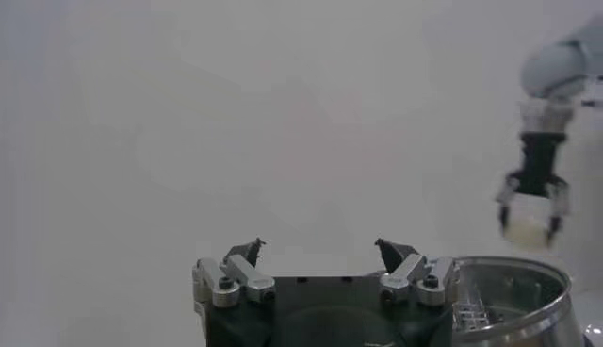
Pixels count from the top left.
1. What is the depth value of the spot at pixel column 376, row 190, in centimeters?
Roughly 73.3 cm.
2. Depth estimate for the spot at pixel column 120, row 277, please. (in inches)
Roughly 25.1 in.
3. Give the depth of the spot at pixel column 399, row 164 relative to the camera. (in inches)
Roughly 29.3 in.
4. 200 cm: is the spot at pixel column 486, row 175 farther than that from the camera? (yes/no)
No.
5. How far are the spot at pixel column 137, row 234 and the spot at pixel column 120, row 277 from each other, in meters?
Roughly 0.095 m.
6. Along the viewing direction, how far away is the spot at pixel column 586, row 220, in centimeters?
Roughly 79.2 cm.
